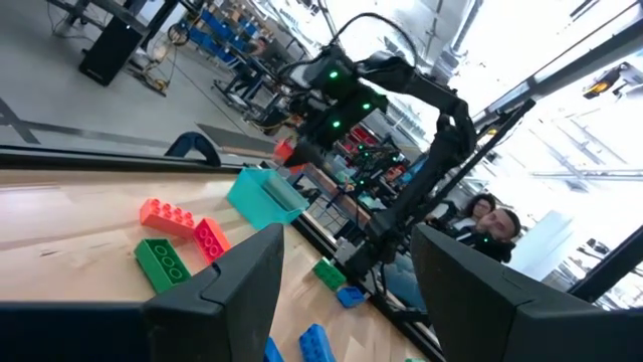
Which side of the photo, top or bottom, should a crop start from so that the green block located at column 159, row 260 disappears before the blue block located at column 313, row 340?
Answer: top
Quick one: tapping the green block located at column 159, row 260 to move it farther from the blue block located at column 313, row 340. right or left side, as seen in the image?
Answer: right
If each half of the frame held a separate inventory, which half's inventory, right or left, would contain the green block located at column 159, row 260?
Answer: left
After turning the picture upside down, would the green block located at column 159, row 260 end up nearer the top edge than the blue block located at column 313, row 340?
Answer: no
